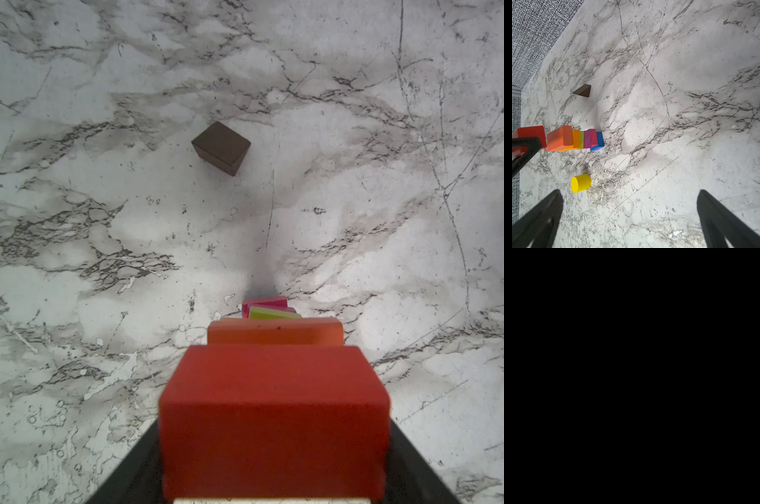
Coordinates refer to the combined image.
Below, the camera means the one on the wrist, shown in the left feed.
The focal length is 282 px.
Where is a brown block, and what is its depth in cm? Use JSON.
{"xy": [221, 148], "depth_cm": 18.7}
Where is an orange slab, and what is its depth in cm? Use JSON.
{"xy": [276, 334], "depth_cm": 12.4}
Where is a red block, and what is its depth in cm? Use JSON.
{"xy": [274, 406], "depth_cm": 7.1}
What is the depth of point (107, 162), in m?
0.201
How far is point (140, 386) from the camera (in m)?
0.208
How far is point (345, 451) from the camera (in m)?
0.073
